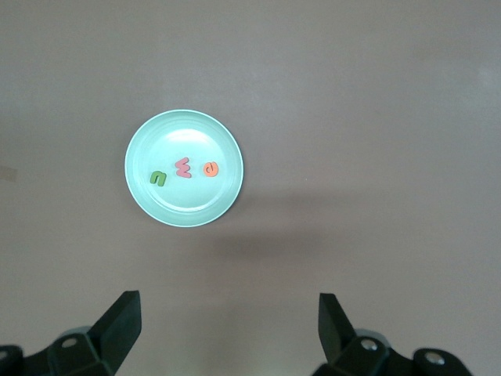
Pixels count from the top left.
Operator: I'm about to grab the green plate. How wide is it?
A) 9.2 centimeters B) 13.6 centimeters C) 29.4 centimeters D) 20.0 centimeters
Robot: D)
